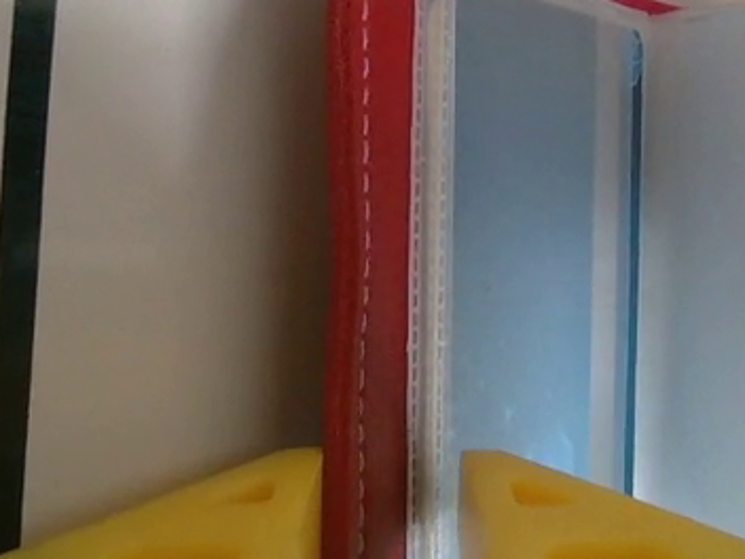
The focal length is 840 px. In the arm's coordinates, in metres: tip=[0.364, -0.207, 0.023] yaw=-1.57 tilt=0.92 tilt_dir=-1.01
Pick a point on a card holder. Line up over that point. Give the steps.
Card holder: pixel (373, 200)
Spot straight below the gripper: (395, 487)
Offset right in the picture ≈ -0.005 m
Offset up in the picture ≈ 0.033 m
Picture right, in the arm's axes = (cos(yaw), sin(yaw)) = (cos(-1.57), sin(-1.57)) = (0.001, -1.000)
Picture up, in the arm's axes = (-sin(yaw), cos(yaw)) = (1.000, 0.001)
Move = offset right · picture right + offset up · picture up = -0.005 · (0.001, -1.000) + 0.033 · (1.000, 0.001) = (0.033, 0.005) m
Target = tip + move = (0.364, -0.207) + (0.033, 0.005) = (0.397, -0.202) m
Distance to move = √(0.033² + 0.005²) = 0.033 m
Already lined up (within 0.02 m)? 0.033 ≥ 0.02, so no
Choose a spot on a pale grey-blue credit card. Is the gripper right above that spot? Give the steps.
Pale grey-blue credit card: pixel (525, 221)
Spot straight below the gripper: (395, 487)
Offset right in the picture ≈ 0.024 m
Offset up in the picture ≈ 0.029 m
Picture right, in the arm's axes = (cos(yaw), sin(yaw)) = (cos(-1.57), sin(-1.57)) = (0.001, -1.000)
Picture up, in the arm's axes = (-sin(yaw), cos(yaw)) = (1.000, 0.001)
Move = offset right · picture right + offset up · picture up = 0.024 · (0.001, -1.000) + 0.029 · (1.000, 0.001) = (0.029, -0.024) m
Target = tip + move = (0.364, -0.207) + (0.029, -0.024) = (0.393, -0.231) m
Distance to move = √(0.029² + (-0.024)²) = 0.038 m
Lined up (within 0.02 m)? 0.038 ≥ 0.02, so no
